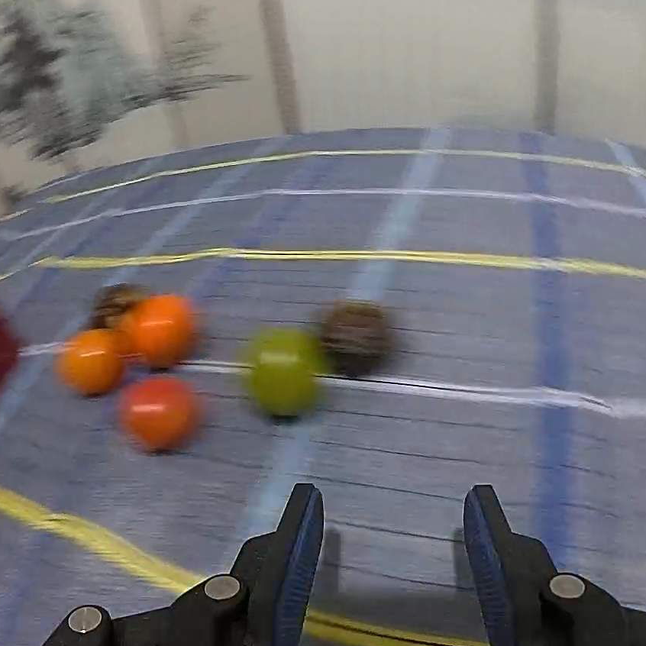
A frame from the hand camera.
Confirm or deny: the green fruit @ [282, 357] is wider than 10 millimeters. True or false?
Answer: true
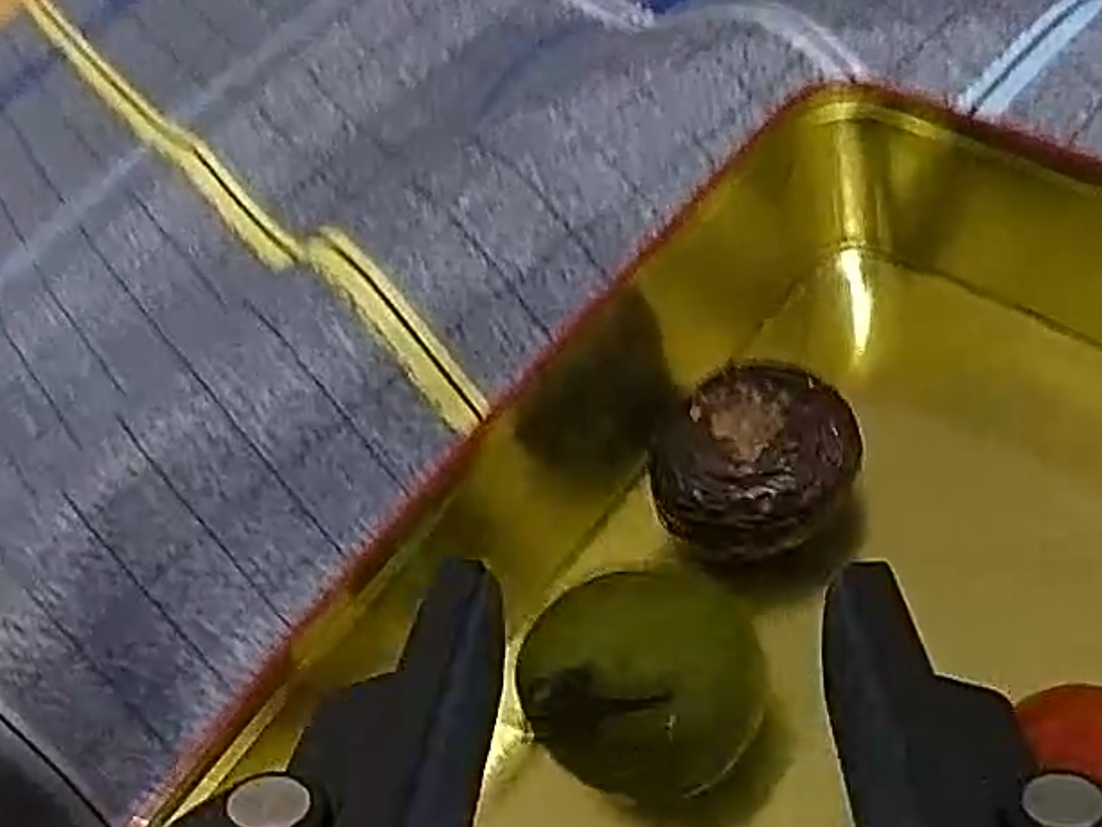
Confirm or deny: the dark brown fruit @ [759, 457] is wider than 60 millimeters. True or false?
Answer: false
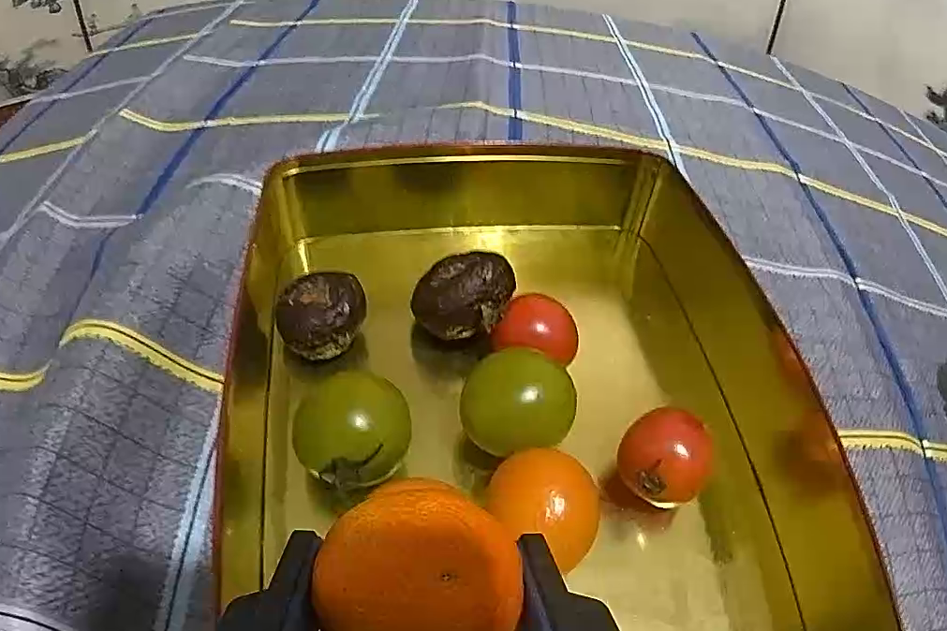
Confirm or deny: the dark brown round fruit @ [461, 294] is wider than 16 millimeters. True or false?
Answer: true
